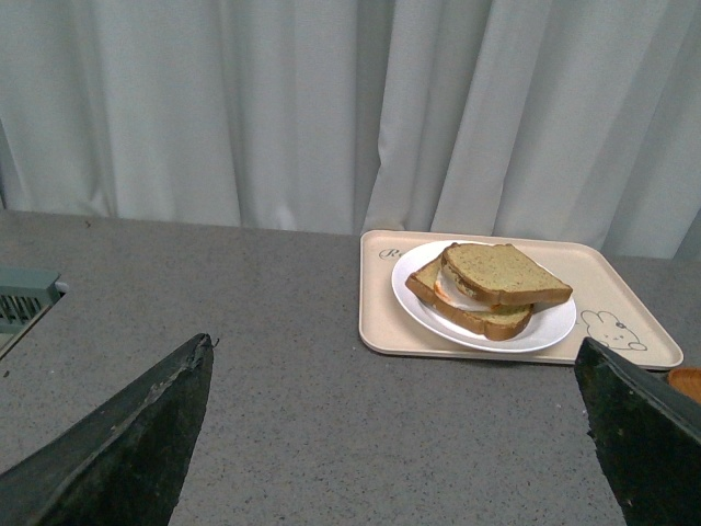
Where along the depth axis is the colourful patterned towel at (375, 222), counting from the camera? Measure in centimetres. No colourful patterned towel in this image
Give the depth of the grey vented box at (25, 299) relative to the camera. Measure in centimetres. 55.4 cm
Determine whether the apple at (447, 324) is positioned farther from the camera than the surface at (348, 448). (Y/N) Can't see any apple
